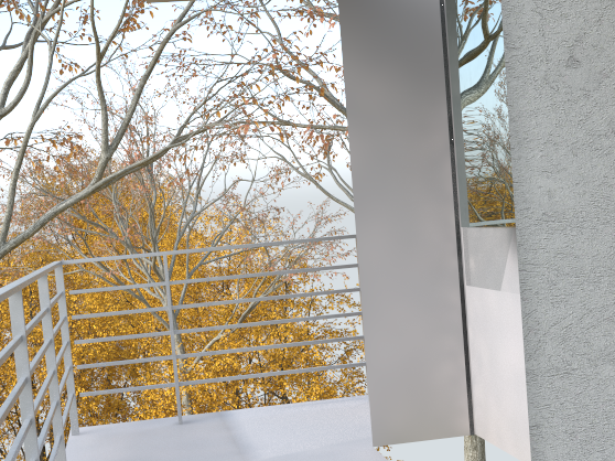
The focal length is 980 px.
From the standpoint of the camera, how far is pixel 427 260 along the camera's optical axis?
448 cm

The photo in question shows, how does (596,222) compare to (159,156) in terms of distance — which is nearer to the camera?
(596,222)

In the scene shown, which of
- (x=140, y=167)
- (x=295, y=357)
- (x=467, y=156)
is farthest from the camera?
(x=295, y=357)

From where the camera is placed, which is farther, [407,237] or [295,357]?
[295,357]

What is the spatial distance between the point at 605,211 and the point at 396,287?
1.83m

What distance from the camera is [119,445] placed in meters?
4.86

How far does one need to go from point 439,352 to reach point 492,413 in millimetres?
373

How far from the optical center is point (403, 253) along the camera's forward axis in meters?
4.46

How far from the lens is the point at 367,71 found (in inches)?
174

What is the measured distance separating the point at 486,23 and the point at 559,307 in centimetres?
121

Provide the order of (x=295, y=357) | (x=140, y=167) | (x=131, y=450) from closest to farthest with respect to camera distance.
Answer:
(x=131, y=450) → (x=140, y=167) → (x=295, y=357)

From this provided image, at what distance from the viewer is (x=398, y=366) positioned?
14.6 ft

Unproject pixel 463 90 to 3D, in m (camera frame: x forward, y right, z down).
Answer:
(3.72, 0.58, -0.52)

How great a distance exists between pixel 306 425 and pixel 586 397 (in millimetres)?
2499

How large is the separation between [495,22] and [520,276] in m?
1.10

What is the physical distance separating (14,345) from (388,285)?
2.03 meters

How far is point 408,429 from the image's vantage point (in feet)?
14.7

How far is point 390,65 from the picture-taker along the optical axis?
14.6 ft

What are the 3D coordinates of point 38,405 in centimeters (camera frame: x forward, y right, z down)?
(331, -93, 60)

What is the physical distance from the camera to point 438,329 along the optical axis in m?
4.49

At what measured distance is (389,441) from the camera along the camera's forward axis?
4447 millimetres

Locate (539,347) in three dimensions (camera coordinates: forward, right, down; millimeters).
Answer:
(2655, 625, 318)

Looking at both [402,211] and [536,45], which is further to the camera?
[402,211]
